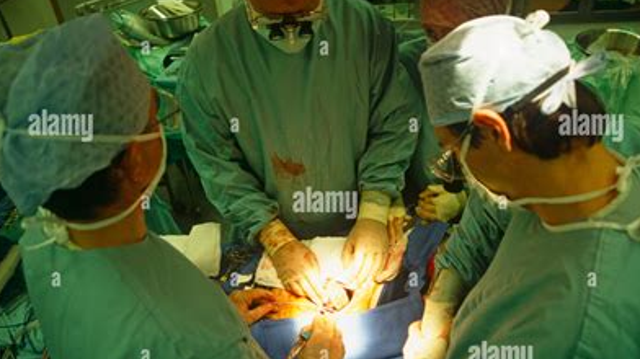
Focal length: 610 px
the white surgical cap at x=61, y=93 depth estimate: 71.5 cm
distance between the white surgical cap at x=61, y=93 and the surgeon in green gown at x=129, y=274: 24.3 cm
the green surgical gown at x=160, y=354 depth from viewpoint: 77.4 cm
